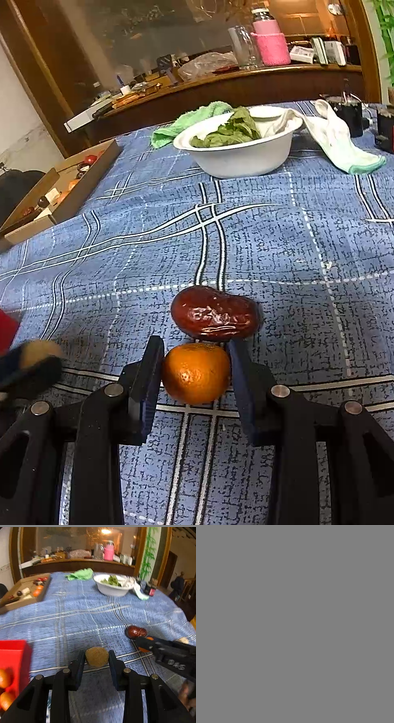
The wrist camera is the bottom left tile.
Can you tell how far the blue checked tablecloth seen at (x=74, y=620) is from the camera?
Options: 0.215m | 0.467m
0.215m
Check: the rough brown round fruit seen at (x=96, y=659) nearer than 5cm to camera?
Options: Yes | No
No
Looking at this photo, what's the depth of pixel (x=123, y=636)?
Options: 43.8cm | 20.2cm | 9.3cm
20.2cm
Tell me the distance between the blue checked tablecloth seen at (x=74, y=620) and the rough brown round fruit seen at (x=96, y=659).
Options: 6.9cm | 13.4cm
13.4cm
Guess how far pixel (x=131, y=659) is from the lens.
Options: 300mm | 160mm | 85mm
160mm
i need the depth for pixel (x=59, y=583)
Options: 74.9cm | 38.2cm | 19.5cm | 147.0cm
38.2cm
